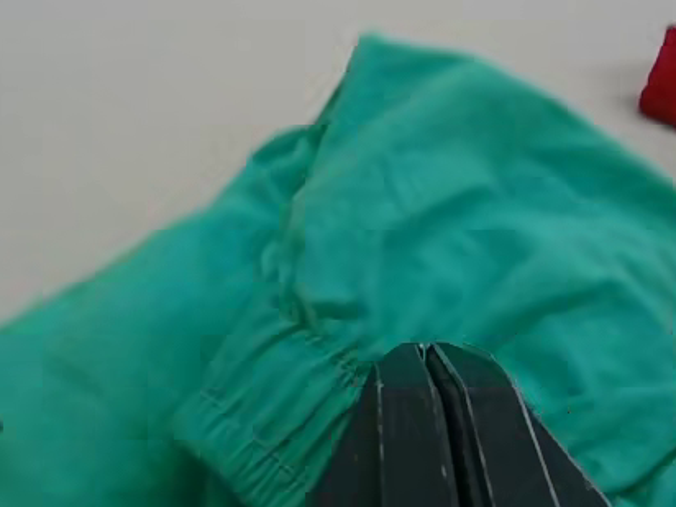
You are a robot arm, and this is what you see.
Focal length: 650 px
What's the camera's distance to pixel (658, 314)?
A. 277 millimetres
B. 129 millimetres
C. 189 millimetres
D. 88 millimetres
B.
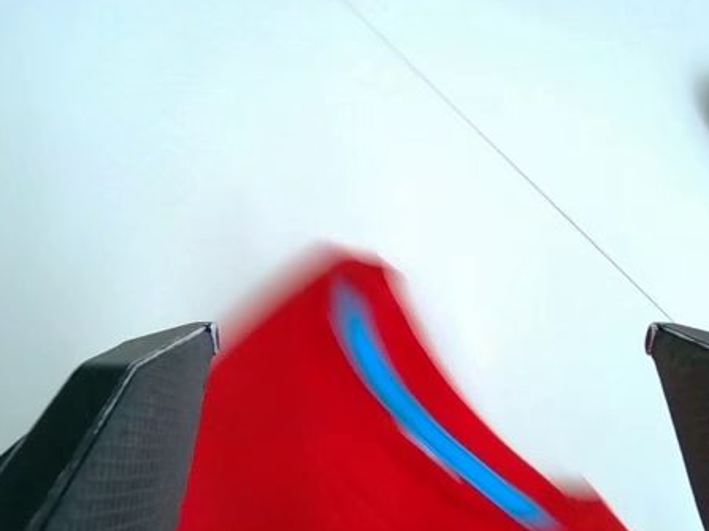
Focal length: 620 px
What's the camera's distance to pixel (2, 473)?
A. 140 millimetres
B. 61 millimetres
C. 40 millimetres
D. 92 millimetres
B.
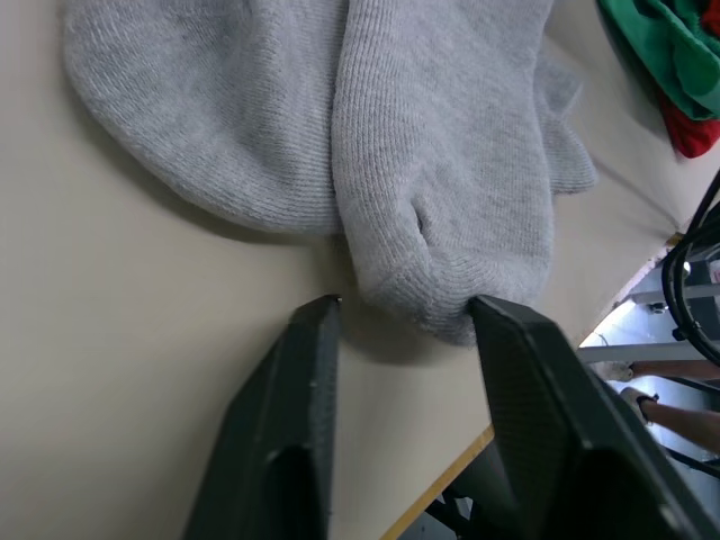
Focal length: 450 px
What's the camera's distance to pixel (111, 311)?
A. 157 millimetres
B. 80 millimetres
B.
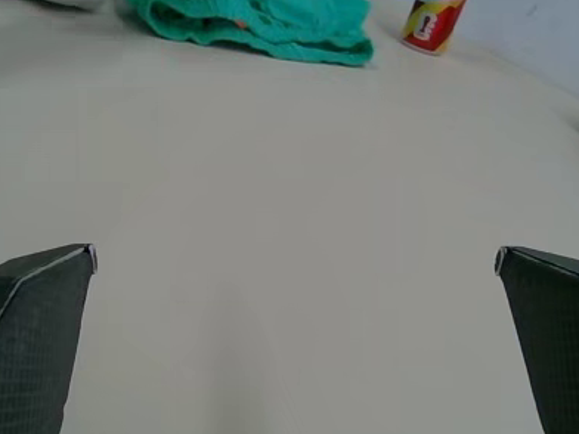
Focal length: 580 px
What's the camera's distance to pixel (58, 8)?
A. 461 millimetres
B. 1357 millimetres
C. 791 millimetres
A.
